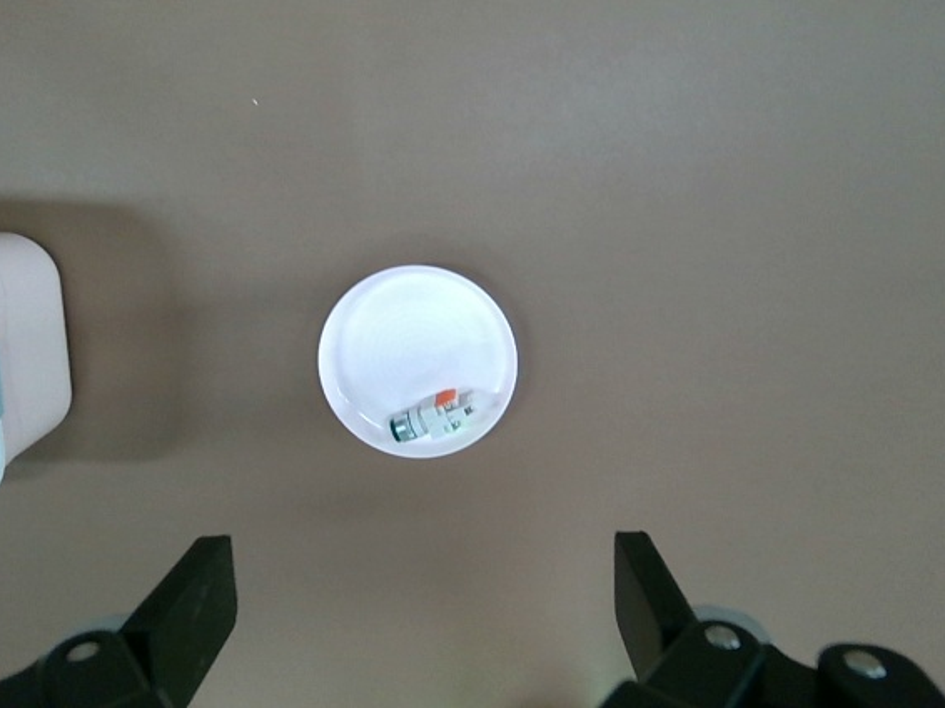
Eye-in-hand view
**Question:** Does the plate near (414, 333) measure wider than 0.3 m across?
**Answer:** no

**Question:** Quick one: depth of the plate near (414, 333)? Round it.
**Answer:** 61 cm

